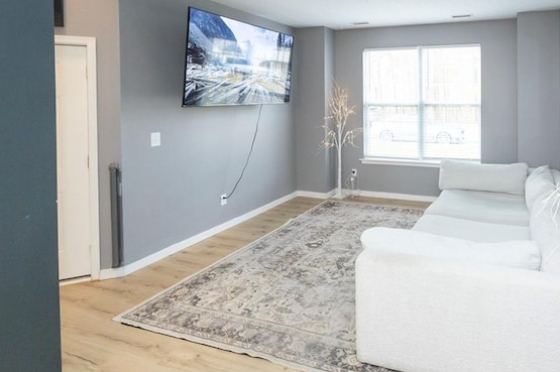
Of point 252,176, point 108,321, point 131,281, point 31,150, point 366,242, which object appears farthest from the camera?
point 252,176

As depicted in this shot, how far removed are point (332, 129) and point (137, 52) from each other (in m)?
3.67

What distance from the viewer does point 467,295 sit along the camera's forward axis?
7.34 feet

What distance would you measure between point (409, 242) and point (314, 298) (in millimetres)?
1217

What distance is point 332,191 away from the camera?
7362 mm

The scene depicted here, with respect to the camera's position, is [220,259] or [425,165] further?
[425,165]

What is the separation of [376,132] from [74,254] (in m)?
4.62

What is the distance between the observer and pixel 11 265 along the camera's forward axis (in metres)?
2.05

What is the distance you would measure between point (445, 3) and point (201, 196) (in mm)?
3277

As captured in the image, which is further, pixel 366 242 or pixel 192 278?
pixel 192 278

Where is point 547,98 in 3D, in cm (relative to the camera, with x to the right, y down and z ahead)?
(313, -103, 563)

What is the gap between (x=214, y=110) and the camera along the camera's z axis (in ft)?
17.2

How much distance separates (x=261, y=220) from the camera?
595 cm

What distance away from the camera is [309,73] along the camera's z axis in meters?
7.00

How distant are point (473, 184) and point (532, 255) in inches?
122

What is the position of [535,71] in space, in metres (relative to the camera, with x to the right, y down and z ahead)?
(3.00, -1.35, 5.66)

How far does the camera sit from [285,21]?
639 cm

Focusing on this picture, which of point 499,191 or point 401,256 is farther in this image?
point 499,191

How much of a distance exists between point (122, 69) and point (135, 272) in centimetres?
170

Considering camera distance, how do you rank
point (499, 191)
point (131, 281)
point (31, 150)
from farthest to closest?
point (499, 191) > point (131, 281) > point (31, 150)

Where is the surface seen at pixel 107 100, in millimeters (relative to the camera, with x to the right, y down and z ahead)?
(-1379, -686, 3935)

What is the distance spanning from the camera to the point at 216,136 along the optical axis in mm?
5293

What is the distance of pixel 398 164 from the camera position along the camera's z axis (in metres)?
6.99
